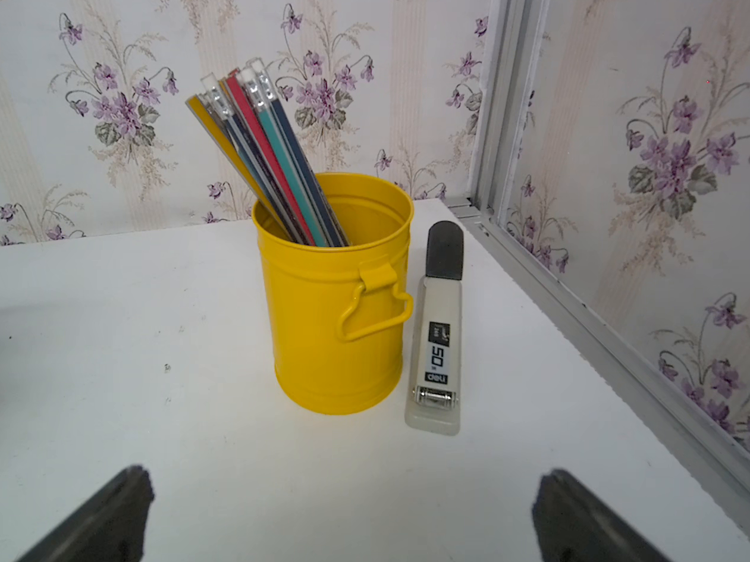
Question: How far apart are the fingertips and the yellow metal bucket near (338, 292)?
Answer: 12.1 centimetres

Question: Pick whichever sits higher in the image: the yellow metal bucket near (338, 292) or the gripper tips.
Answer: the yellow metal bucket near (338, 292)

